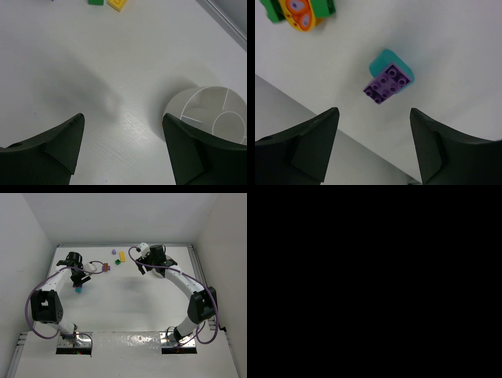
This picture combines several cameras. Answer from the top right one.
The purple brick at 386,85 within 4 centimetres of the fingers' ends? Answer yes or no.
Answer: No.
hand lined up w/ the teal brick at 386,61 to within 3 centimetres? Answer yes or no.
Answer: Yes.
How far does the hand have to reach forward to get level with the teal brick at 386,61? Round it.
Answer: 3 inches.
